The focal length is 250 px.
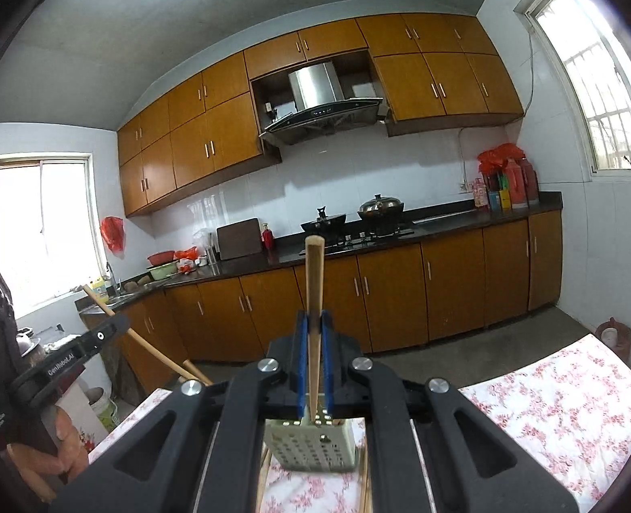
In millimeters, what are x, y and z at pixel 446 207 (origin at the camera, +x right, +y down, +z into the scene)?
(1041, -389, 1750)

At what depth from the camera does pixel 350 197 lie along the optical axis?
1.895 metres

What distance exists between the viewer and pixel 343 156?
184.0cm

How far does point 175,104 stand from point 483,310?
2870 millimetres

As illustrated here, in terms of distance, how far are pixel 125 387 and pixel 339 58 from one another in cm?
293.7

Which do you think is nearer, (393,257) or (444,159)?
(393,257)

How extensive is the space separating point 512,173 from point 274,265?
1.780m

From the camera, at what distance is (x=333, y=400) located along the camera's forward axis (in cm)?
6.6

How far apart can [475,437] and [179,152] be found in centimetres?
220.6

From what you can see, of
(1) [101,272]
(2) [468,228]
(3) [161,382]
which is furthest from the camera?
(1) [101,272]

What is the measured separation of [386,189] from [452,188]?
55.9 centimetres

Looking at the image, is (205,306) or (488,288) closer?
(488,288)

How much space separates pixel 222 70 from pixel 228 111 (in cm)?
42.8

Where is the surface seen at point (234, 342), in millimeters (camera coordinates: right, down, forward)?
(-601, 641, 1698)

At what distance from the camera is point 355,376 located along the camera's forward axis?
0.074m

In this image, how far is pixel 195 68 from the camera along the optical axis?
1.532m

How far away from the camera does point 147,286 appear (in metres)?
1.847

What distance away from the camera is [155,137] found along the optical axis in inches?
66.98

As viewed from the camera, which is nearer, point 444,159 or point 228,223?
point 444,159

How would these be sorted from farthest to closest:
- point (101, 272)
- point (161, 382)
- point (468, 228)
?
point (101, 272)
point (161, 382)
point (468, 228)

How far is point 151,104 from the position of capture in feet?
5.385

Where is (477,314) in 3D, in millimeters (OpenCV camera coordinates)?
(1058, 377, 1333)

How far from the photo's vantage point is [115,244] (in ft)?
5.712
